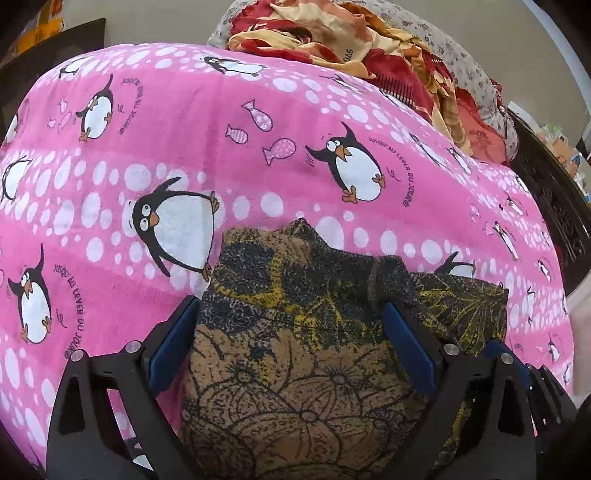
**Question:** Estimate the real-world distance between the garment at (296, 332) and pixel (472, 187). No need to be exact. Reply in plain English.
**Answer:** Close to 25 centimeters.

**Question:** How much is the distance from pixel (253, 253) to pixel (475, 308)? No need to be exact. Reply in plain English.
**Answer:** Somewhere around 15 centimeters.

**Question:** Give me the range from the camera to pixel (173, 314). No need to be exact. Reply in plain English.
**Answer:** I'd say 9 centimeters.

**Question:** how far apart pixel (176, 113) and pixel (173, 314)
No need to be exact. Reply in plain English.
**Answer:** Roughly 11 centimeters.

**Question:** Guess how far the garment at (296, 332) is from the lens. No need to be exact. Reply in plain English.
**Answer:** Depth: 9 centimeters.

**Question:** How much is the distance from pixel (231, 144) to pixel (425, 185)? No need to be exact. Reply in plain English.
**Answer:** Close to 13 centimeters.

